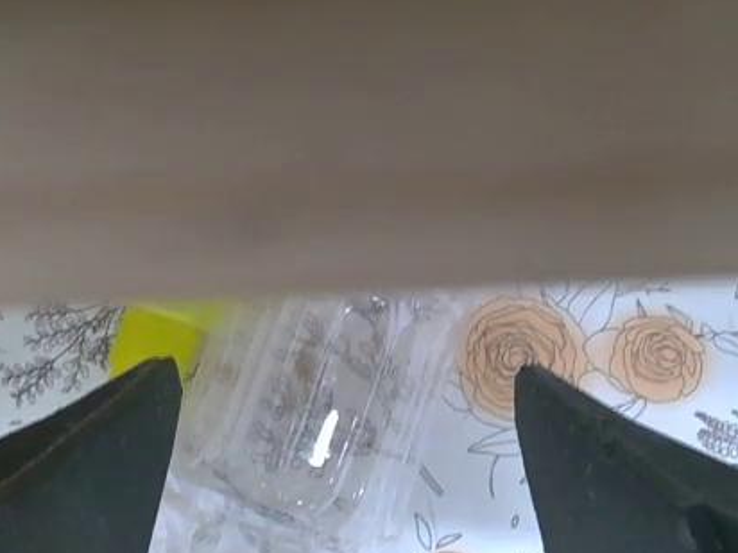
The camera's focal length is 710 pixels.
Question: Which is nearer in depth, point x=543, y=446 or point x=497, y=419?
Answer: point x=543, y=446

Question: Would you say point x=577, y=292 sits under 10 cm away from the camera?
Answer: no

Question: I'm checking: point x=160, y=544 further than 47 cm from the camera?
Answer: no

Question: Guess how far point x=369, y=437 is from the lens. [cm] A rough figure will do.
Answer: 21

Question: Checking: how far is point x=208, y=432 from my camera right now (cm)? A rough figure will do.
Answer: 22

Question: What's the distance from my viewpoint to point x=362, y=362 (cm)? A rough figure will do.
Answer: 22

Question: Estimate, in the real 3D scene, the distance from point x=497, y=419 to point x=160, y=544. [cm] A rough figure will do.
Answer: 11

